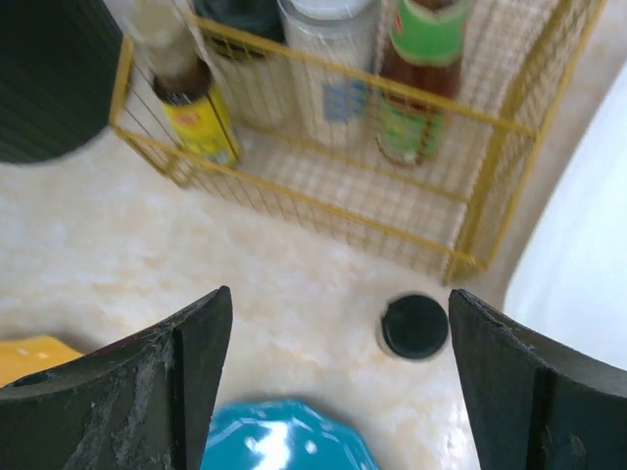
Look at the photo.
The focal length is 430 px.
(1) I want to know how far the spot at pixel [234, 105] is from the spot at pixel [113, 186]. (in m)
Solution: Approximately 0.153 meters.
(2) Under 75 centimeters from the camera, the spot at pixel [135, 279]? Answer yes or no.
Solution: yes
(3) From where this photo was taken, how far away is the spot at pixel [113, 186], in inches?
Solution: The spot at pixel [113, 186] sits about 16.2 inches away.
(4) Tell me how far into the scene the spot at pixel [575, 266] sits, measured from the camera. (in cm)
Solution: The depth is 34.9 centimeters.
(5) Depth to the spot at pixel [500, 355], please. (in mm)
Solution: Around 96 millimeters.
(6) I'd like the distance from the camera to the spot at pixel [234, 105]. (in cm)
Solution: I'd estimate 34.3 centimeters.
